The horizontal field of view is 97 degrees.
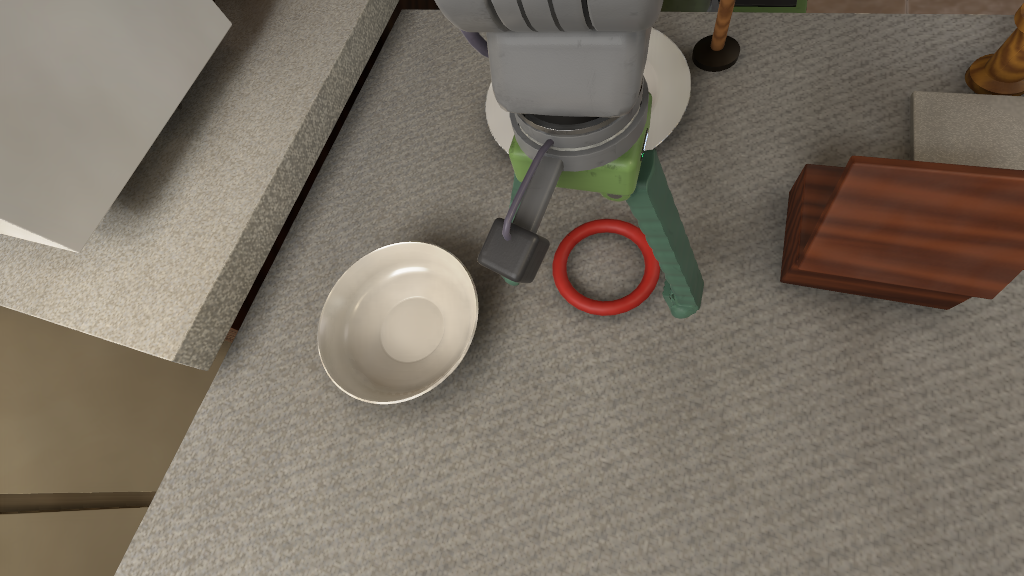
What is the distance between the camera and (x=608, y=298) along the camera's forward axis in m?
0.492

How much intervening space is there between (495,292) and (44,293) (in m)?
0.570

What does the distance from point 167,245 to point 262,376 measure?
0.203m

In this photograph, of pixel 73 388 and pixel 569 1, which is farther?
pixel 73 388

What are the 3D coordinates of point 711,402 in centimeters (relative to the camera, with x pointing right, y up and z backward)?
(18.8, -10.8, -43.1)

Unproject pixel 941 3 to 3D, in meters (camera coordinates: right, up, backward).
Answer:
(1.352, 0.896, -1.440)

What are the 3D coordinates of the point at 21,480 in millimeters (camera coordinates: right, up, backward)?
(-790, -310, -736)

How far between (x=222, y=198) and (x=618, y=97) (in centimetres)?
56.2

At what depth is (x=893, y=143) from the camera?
1.618 feet

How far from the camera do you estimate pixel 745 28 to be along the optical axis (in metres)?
0.596

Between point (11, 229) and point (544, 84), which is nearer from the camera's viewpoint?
point (544, 84)

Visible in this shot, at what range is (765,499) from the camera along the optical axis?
15.47 inches

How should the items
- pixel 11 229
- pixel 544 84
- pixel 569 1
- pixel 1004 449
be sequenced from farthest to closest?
pixel 11 229
pixel 1004 449
pixel 544 84
pixel 569 1

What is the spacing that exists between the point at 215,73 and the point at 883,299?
0.894 meters

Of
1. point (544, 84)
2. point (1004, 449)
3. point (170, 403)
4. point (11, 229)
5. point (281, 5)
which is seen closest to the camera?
point (544, 84)

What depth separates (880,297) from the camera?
1.417ft

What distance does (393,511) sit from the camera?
0.453 metres

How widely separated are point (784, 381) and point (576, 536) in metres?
0.239

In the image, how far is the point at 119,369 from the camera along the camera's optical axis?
844mm

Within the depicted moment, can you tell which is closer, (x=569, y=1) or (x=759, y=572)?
(x=569, y=1)

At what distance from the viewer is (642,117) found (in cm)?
21.8

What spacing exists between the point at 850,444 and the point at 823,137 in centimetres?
33.1

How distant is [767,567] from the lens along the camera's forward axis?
0.375 m
